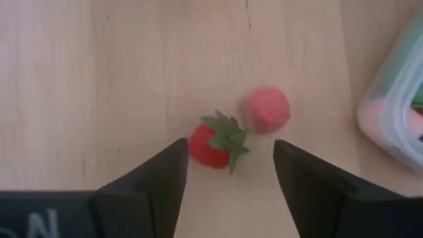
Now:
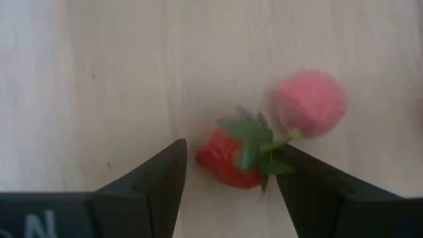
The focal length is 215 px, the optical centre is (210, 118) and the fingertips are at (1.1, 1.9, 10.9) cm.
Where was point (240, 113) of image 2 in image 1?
[218, 115]
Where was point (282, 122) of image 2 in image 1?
[248, 123]
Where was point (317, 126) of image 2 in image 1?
[269, 126]
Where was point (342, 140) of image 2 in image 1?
[290, 137]
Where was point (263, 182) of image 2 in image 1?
[231, 163]
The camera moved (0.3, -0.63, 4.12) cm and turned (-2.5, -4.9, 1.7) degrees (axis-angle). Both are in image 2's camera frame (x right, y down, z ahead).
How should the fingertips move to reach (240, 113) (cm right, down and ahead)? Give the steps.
Same point in image 1: (218, 115)
Lens distortion: small
Without the rotation = (218, 115) rotated by (2.5, 4.9, -1.7) degrees = (236, 105)
Shift in y = 105 - 113 = -8 px, too small to triangulate
Depth by eye ~ 11.4 cm
Right of the camera = (x - centre x) * depth / focal length = (240 - 210) * 11.4 / 215 = 1.6 cm
Down from the camera = (y - centre y) * depth / focal length = (113 - 118) * 11.4 / 215 = -0.3 cm
From the fingertips = (right, down, depth) - fingertips = (1.6, -0.3, 11.4) - (1.1, 1.9, 10.9) = (0.5, -2.2, 0.5) cm
Is that point where the fingertips would close? no
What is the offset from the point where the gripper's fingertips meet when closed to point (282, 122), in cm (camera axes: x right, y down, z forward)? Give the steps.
Same point in image 1: (248, 123)
Lens distortion: small
Without the rotation = (248, 123) rotated by (2.5, 4.9, -1.7) degrees = (267, 112)
Shift in x = 267 - 282 = -15 px
Pixels from centre = 267 - 210 = 57 px
Depth = (focal length * move right - pixels from centre * move ahead) / shift = (215 * 0.3 - 57 * 4.12) / (-15) = (64.5 - 234.84) / (-15) = -170.34 / (-15) = 11.4 cm
Right of the camera = (x - centre x) * depth / focal length = (282 - 210) * 11.4 / 215 = 3.8 cm
Down from the camera = (y - centre y) * depth / focal length = (122 - 118) * 11.4 / 215 = 0.2 cm
From the fingertips = (right, down, depth) - fingertips = (3.8, 0.2, 11.4) - (1.1, 1.9, 10.9) = (2.7, -1.7, 0.5) cm
Is that point where the fingertips would close? maybe
